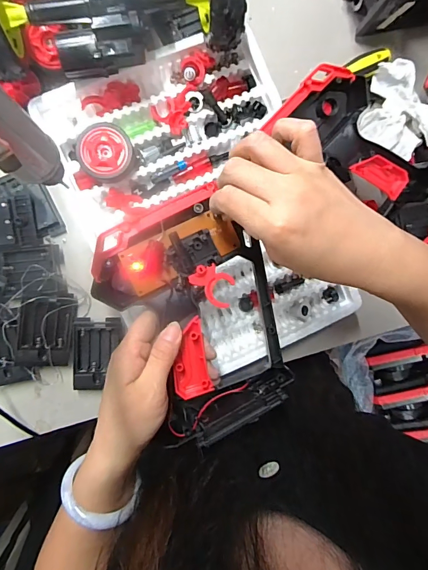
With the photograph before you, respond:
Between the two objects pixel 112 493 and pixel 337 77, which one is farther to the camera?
pixel 337 77

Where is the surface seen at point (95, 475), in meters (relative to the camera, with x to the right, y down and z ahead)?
(-0.093, 0.151, 0.292)

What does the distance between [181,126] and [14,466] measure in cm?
70.2

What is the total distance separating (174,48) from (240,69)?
74 millimetres

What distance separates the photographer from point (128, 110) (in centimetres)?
40.0

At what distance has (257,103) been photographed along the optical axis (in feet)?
1.35

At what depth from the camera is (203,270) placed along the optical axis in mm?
302

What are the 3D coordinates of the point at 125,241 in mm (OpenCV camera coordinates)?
(-74, -36, 306)

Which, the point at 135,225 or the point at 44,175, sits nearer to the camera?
the point at 44,175

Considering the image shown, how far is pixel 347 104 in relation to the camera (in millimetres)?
392

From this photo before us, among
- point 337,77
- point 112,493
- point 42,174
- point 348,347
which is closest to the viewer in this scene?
point 42,174

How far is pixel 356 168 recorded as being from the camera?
0.39 metres

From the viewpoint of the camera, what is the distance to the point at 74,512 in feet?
1.02

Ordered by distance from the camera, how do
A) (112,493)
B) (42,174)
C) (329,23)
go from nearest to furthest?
(42,174)
(112,493)
(329,23)

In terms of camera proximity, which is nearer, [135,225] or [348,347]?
[135,225]

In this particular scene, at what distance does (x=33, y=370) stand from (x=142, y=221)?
235 millimetres

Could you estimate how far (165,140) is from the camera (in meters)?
0.41

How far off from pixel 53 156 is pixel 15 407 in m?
0.32

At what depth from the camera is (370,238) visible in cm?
25.1

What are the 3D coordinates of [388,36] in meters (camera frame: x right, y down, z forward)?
(0.212, -0.302, 0.448)

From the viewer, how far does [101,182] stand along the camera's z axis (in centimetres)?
39.9

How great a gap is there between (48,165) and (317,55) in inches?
15.15

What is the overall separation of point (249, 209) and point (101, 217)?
0.763 ft
